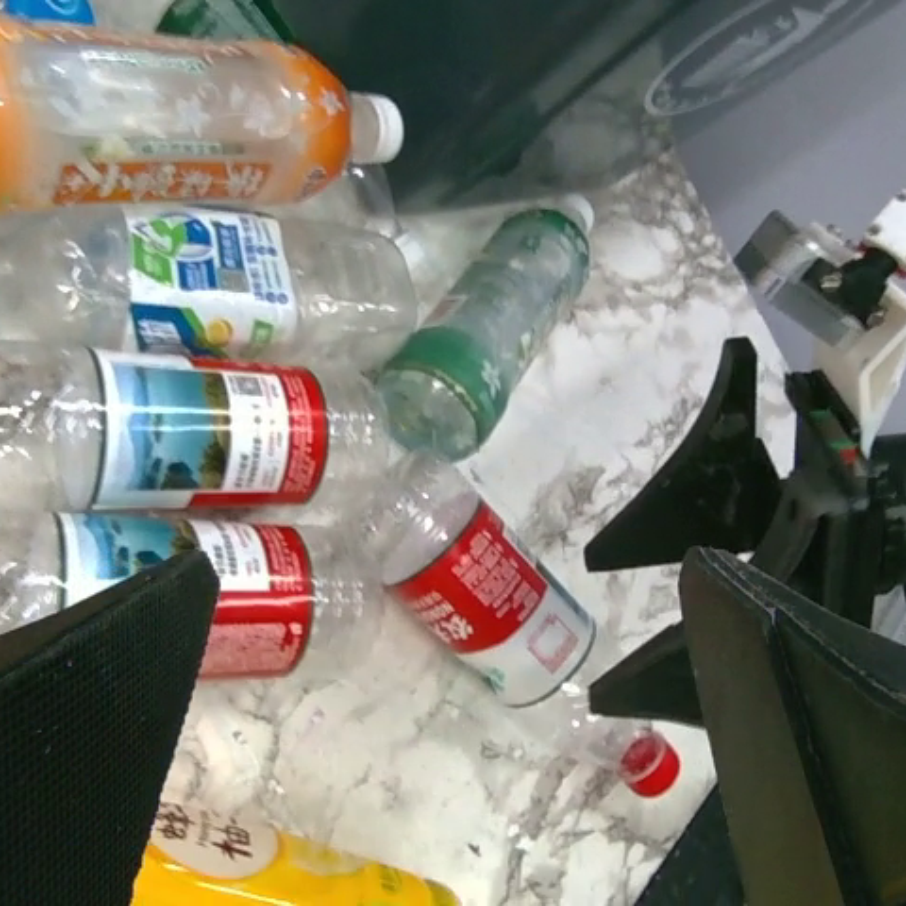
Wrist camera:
How far to the side of the end effector does the yellow-filled bottle lie, in inches? -> left 3 inches
